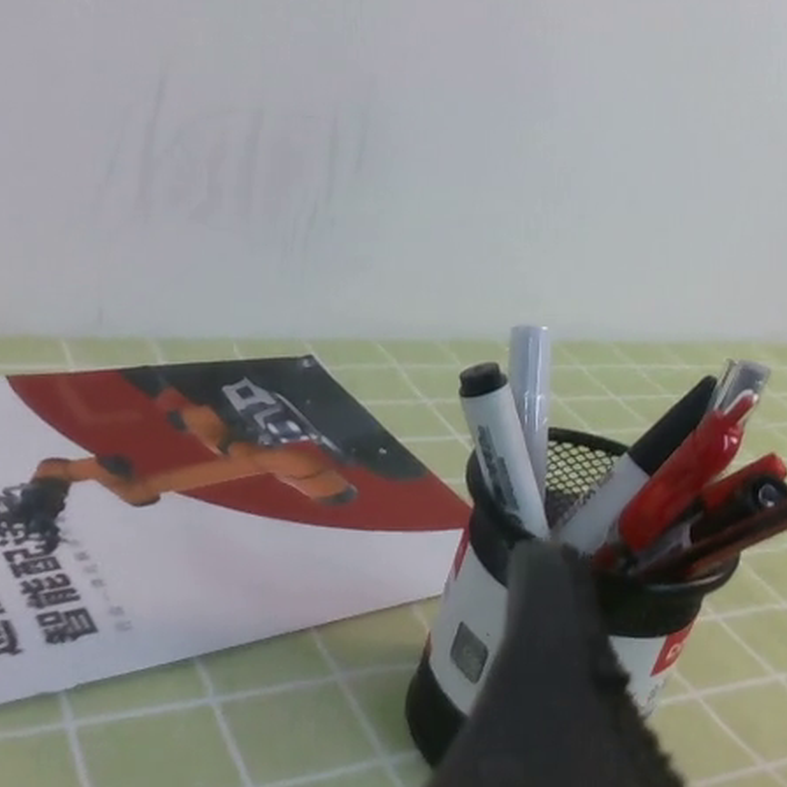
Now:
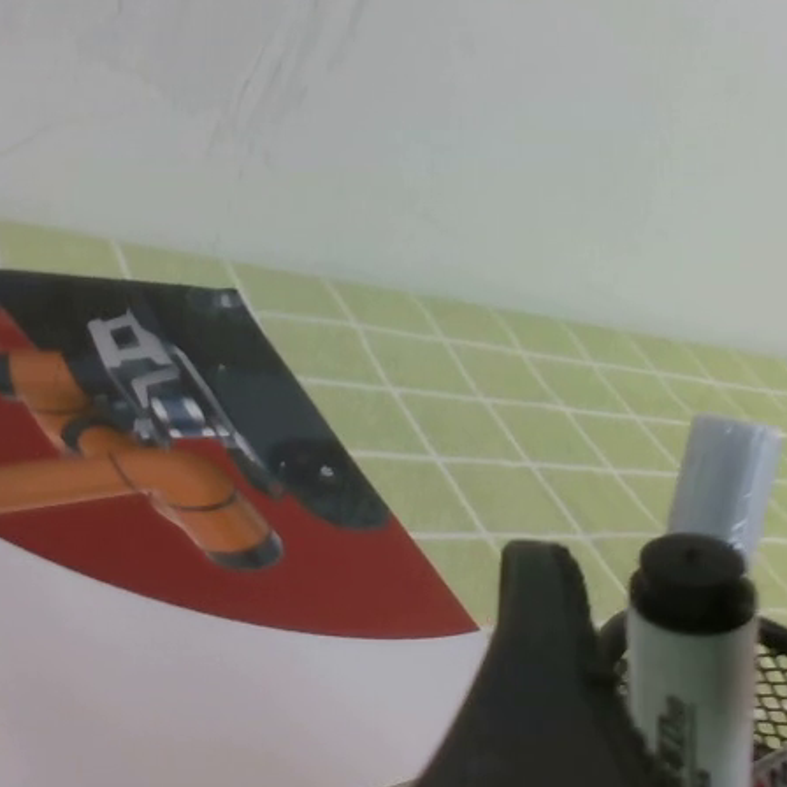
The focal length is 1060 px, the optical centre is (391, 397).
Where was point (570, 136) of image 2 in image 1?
[526, 210]
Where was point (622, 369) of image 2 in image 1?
[607, 367]
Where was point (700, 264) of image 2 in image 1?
[657, 281]
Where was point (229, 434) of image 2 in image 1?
[317, 437]
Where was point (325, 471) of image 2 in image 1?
[382, 451]
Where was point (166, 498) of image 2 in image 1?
[283, 473]
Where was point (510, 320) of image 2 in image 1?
hidden
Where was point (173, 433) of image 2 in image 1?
[282, 440]
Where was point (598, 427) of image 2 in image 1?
[583, 406]
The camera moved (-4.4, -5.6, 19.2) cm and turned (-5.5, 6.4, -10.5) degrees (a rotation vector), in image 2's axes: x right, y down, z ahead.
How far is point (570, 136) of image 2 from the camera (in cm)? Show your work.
In image 1: (526, 210)
Lens distortion: small
Without the rotation = (526, 210) rotated by (5.5, -6.4, 10.5) degrees = (450, 123)
Parallax in x = 450 − 570 = -120 px
Pixels from centre = 450 − 391 = 59 px
Depth = (focal length × move right − pixels from centre × move ahead) / parallax = (1060 × (-4.4) − 59 × 19.2) / (-120) = (-4664 − 1132.8) / (-120) = -5796.8 / (-120) = 48.3 cm
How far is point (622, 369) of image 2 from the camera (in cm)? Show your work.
In image 1: (607, 367)
Lens distortion: small
Without the rotation = (607, 367) rotated by (5.5, -6.4, 10.5) degrees = (498, 295)
Parallax in x = 498 − 622 = -124 px
Pixels from centre = 498 − 391 = 107 px
Depth = (focal length × move right − pixels from centre × move ahead) / parallax = (1060 × (-4.4) − 107 × 19.2) / (-124) = (-4664 − 2054.4) / (-124) = -6718.4 / (-124) = 54.2 cm
